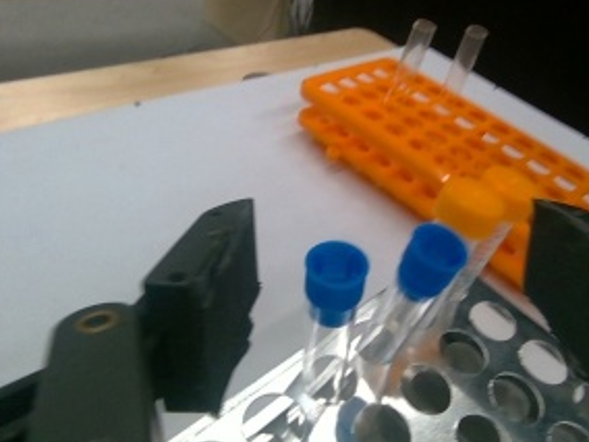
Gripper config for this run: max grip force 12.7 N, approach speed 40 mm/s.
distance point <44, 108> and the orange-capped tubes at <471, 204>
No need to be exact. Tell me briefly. A straight line from point <44, 108> to the orange-capped tubes at <471, 204> would be 374 mm long.
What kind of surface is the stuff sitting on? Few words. A flat white tabletop
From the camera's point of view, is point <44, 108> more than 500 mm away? No
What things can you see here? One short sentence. Clear tubes with blue or orange caps, two uncapped tubes, an orange plastic rack, a metal rack and black gripper jaws.
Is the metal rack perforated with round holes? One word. Yes
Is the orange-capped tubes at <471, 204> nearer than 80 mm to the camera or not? No
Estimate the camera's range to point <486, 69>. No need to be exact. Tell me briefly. In camera coordinates, point <486, 69> has a depth of 1147 mm.
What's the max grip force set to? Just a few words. 12.7 N
